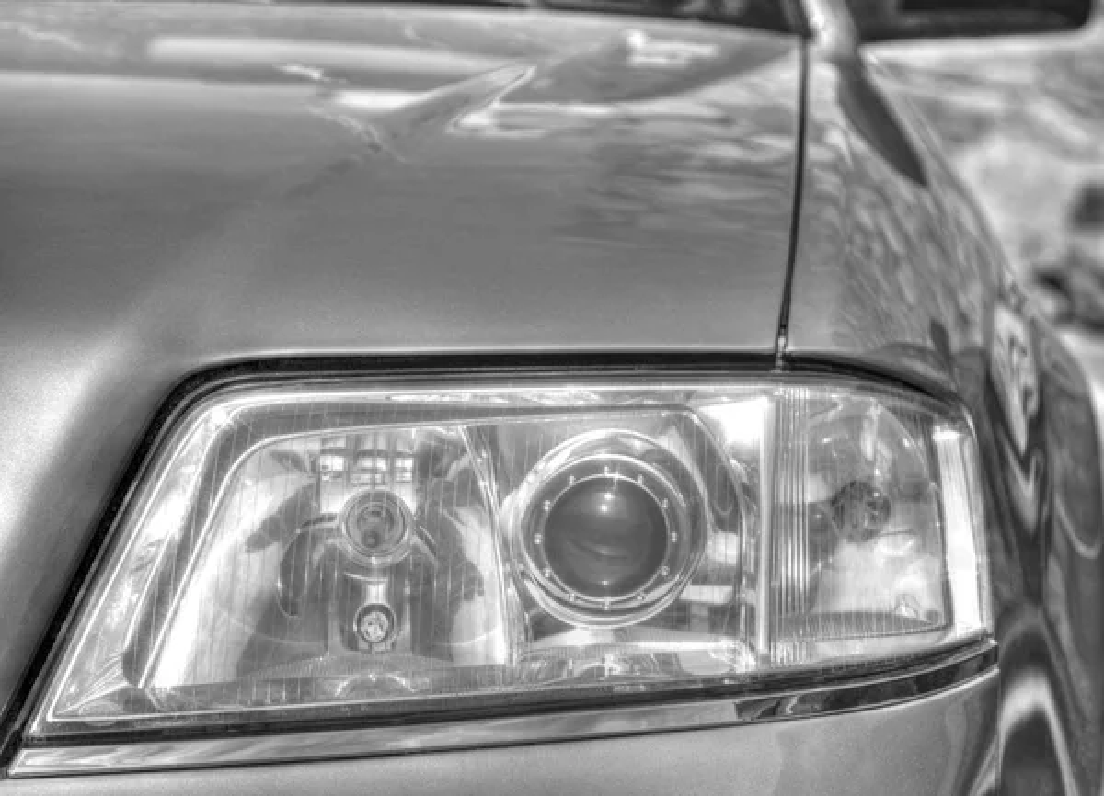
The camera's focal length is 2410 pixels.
The depth at the headlight inner housing is 4 feet.
Looking through the camera, the spot at 747,510 is about 4 feet away.
The z-distance from the camera to the chrome bezel around lens located at 615,469 is 4 feet.
The spot at 477,280 is at a depth of 4 feet.
